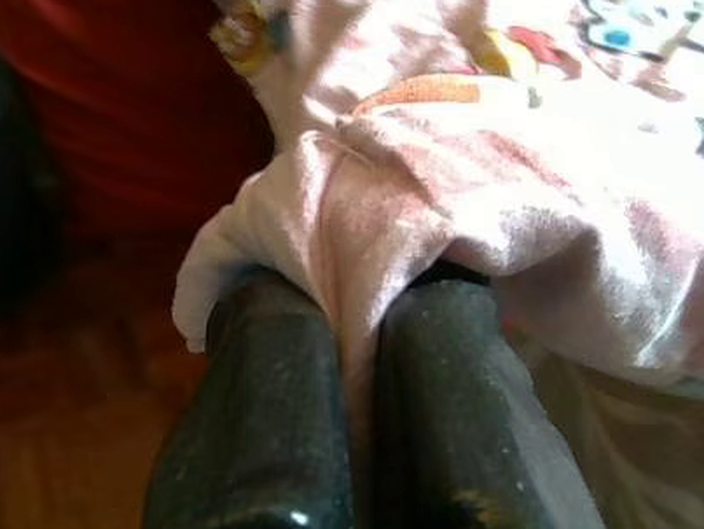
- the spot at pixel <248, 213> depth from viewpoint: 8.7 cm
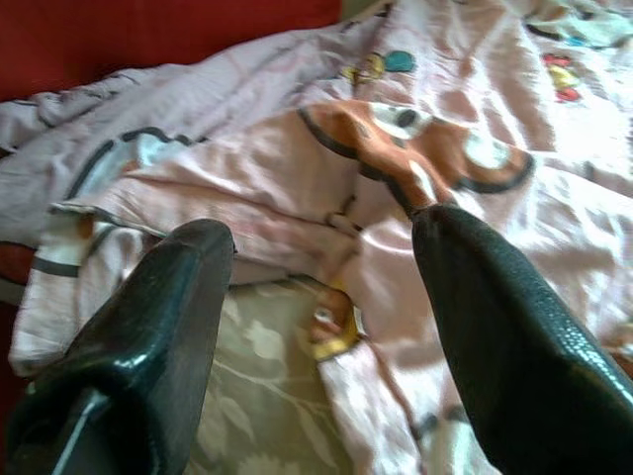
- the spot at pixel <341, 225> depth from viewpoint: 34.5 cm
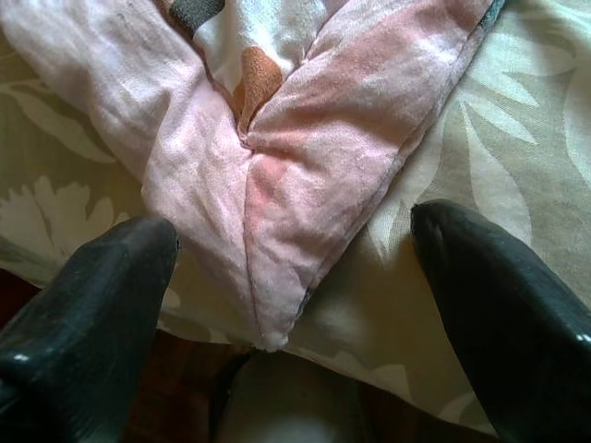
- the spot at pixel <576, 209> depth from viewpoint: 10.0 cm
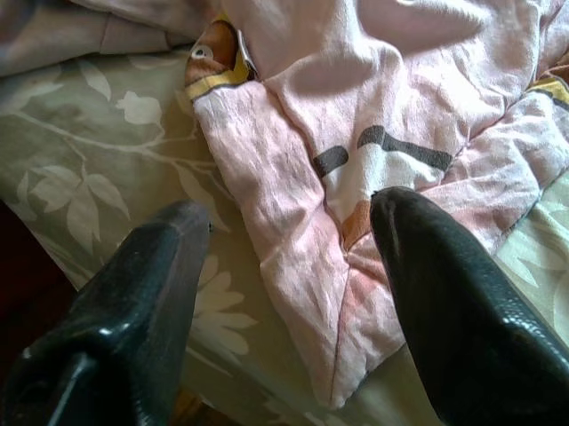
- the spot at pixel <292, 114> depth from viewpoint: 18.8 cm
